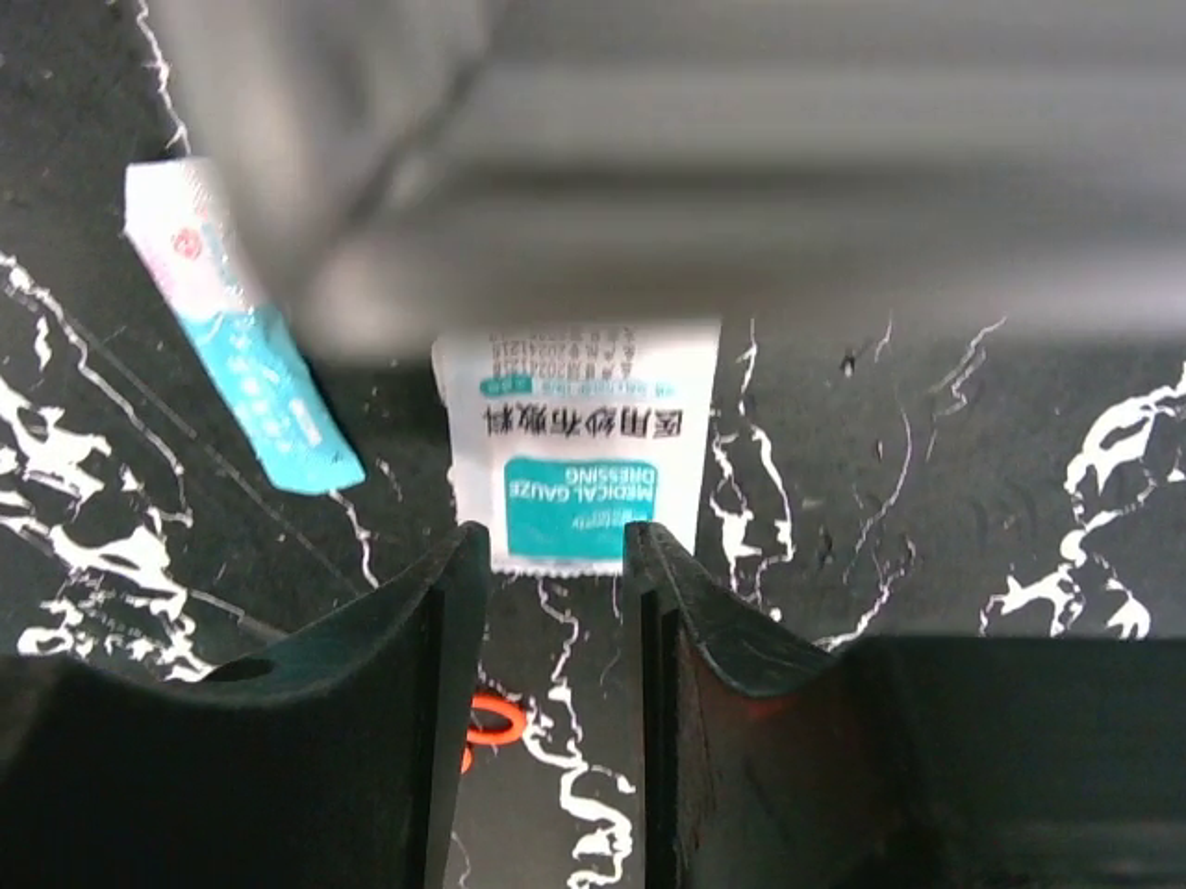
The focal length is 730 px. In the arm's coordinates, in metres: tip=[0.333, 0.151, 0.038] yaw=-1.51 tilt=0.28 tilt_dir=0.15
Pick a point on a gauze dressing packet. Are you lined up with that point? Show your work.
Gauze dressing packet: pixel (579, 425)
Where the gripper would land: (559, 466)
Error right in the image: about 0.005 m
Error up in the image: about 0.011 m
Image right, in the arm's axes = (cos(yaw), sin(yaw)) = (cos(-1.51), sin(-1.51)) = (0.061, -0.998)
Image up, in the arm's axes = (-sin(yaw), cos(yaw)) = (0.998, 0.061)
Move = error right * image right + error up * image up = 0.005 * (0.061, -0.998) + 0.011 * (0.998, 0.061) = (0.011, -0.004) m
New position = tip + move = (0.333, 0.151) + (0.011, -0.004) = (0.344, 0.147) m
Length of the move = sqrt(0.011^2 + (-0.004)^2) = 0.012 m
Lined up (within 0.02 m)? 0.012 < 0.02, so yes
